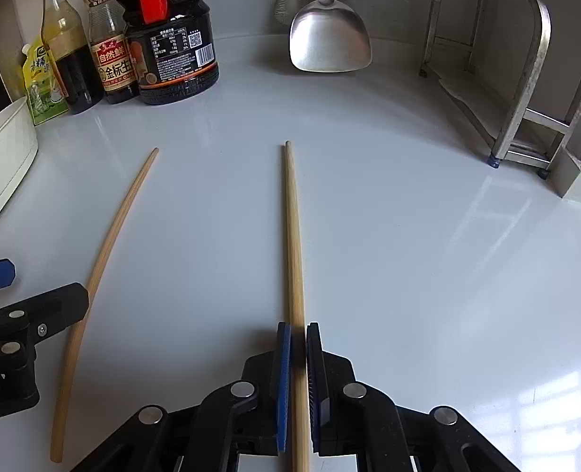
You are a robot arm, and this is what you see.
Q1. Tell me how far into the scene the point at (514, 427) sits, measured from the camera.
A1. 3.4 inches.

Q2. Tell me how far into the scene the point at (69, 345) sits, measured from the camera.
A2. 4.7 inches.

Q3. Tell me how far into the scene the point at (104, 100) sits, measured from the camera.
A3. 13.6 inches.

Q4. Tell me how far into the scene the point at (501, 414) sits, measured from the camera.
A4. 3.7 inches.

